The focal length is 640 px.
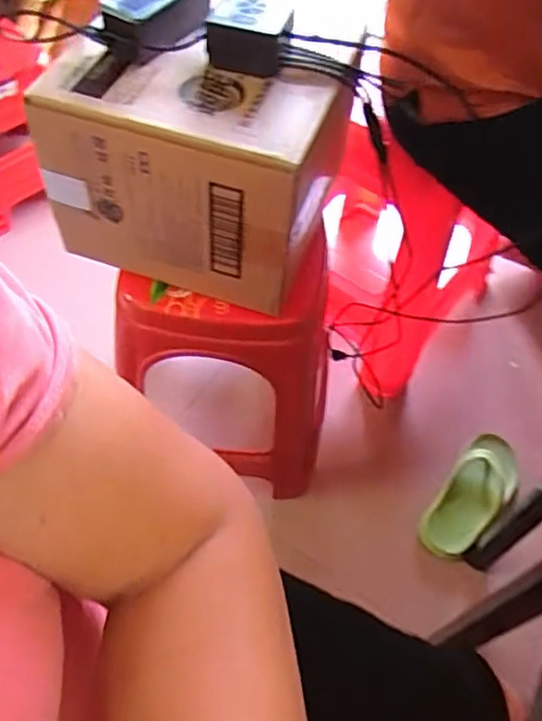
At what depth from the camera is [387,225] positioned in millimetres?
1500

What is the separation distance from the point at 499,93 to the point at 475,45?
0.220 ft

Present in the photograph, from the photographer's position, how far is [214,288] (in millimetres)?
732

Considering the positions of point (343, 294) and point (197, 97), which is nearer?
point (197, 97)

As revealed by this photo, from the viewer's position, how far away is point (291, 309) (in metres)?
0.77

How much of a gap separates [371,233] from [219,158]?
100.3 cm

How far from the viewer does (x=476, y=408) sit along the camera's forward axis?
1321mm

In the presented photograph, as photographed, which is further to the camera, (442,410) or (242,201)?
(442,410)

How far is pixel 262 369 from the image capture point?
0.80m

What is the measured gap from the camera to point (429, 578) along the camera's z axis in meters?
1.04

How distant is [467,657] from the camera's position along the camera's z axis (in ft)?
2.36

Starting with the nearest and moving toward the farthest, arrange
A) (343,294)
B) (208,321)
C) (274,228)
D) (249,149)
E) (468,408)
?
(249,149) → (274,228) → (208,321) → (343,294) → (468,408)

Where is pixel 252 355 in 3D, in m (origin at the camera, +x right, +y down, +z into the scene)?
(-0.023, -0.007, 0.785)

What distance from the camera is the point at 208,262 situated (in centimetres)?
69.8

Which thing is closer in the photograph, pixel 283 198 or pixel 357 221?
pixel 283 198

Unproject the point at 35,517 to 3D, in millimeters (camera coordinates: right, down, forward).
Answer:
(-85, 56, 228)

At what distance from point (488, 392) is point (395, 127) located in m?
0.68

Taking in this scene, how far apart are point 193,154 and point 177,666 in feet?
1.47

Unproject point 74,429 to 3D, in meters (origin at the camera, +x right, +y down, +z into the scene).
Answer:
(-0.073, 0.025, 0.236)

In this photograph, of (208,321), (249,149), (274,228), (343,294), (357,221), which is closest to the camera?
(249,149)

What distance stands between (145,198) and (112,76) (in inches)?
4.91

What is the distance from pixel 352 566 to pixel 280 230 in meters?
0.66

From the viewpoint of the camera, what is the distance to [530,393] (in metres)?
1.26
